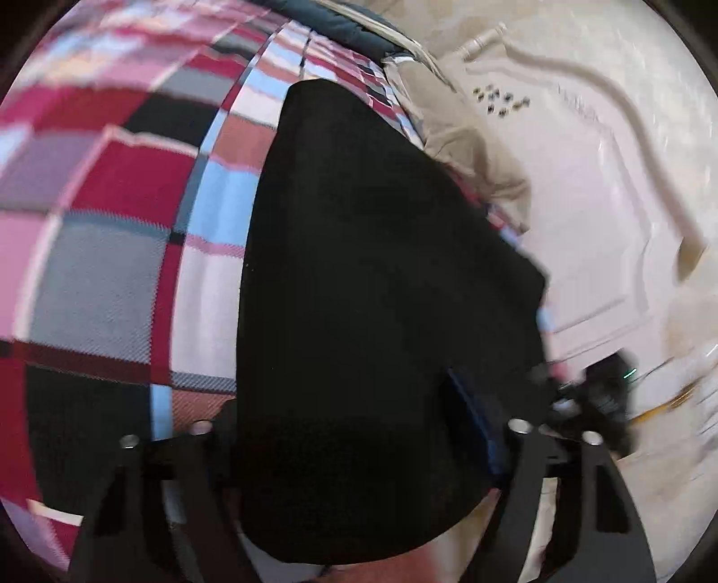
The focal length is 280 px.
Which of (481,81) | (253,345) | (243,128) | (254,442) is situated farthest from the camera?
(481,81)

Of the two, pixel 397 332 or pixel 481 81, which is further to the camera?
pixel 481 81

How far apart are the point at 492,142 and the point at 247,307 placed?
0.56m

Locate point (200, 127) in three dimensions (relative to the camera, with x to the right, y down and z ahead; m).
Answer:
(-0.101, -0.111, 0.129)

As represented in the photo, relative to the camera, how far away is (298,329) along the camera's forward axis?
0.10 metres

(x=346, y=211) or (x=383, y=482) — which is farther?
(x=346, y=211)

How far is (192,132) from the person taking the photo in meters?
0.12

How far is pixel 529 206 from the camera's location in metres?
0.55

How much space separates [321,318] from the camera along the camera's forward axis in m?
0.11

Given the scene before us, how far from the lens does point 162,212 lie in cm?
9.8

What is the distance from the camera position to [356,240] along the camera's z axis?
5.35 inches

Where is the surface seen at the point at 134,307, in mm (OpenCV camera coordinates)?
(-85, 3, 78)

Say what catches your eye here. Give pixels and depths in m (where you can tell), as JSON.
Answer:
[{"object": "plaid bed cover", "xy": [112, 269]}, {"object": "black pants", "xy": [382, 269], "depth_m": 0.140}]

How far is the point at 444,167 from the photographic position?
16.85 inches

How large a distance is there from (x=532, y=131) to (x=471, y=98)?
0.34m

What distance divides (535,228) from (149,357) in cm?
78.0

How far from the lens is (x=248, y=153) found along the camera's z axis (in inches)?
5.84

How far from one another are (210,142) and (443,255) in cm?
16.8
